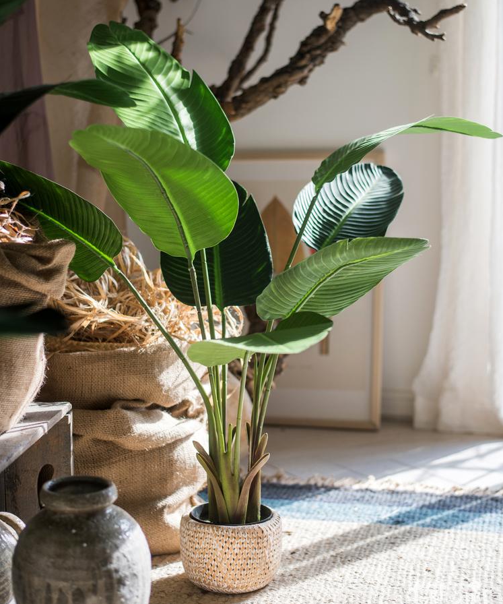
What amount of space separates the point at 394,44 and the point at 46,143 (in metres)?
1.41

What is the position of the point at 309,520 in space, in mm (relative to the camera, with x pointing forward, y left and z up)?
(1807, -143, -537)

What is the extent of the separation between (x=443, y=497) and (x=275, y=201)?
1.24 m

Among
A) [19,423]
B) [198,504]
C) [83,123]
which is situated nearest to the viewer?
[19,423]

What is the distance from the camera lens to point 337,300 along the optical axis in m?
1.31

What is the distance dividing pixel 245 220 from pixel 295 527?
2.60ft

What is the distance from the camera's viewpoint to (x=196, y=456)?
153cm

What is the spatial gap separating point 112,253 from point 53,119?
881mm

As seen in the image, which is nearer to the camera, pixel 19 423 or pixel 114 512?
pixel 114 512

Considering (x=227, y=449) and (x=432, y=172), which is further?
(x=432, y=172)

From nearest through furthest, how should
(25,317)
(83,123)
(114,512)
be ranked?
(25,317), (114,512), (83,123)

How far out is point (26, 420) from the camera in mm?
1220

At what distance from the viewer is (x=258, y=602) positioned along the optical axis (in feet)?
4.46

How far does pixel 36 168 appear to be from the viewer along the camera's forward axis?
5.77 feet

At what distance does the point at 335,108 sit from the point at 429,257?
0.64 m

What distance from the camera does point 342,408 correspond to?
2.71m

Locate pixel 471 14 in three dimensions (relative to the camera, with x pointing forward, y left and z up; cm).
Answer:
(245, -74, 96)

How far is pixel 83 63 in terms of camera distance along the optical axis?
2.04 meters

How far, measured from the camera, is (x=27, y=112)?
68.4 inches

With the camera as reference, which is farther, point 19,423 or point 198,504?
point 198,504

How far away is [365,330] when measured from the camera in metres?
2.70

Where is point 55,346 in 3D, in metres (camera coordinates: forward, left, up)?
(1.51, 0.40, -0.09)

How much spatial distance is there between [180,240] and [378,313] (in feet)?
5.10
